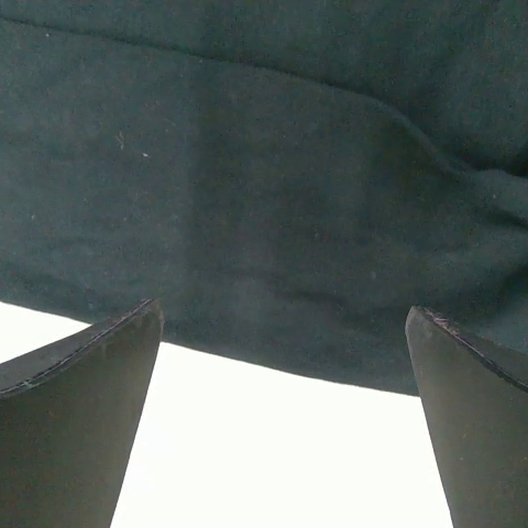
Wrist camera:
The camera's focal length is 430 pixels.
<question>Project the fingertip-to-black cloth @ [296, 171] vector onto the approach axis: how long is it? A rough figure will do. Answer in a sentence.</question>
<answer>The forward distance from the fingertips along the gripper's pointing direction to the black cloth @ [296, 171] is 6 centimetres.</answer>
